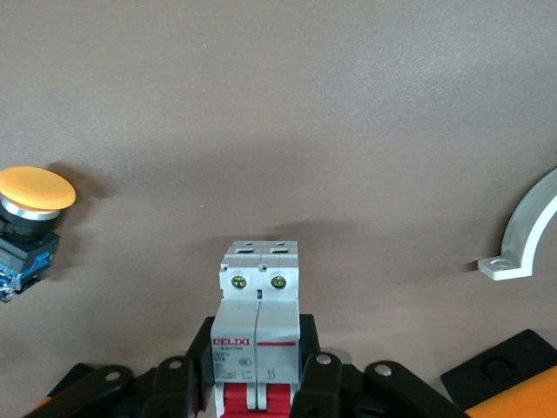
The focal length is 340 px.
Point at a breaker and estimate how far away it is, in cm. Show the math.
Position in the image: (256, 326)
Edges: (211, 330), (299, 328)
Size in the image = sqrt((299 - 211)^2 + (330 - 328)^2) = 88 px
Physical size: about 3.4 cm
Depth = focal length * physical size / size in the image = 340 * 3.4 / 88 = 13.1 cm
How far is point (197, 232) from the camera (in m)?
0.22
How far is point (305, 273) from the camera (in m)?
0.22
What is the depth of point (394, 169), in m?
0.20
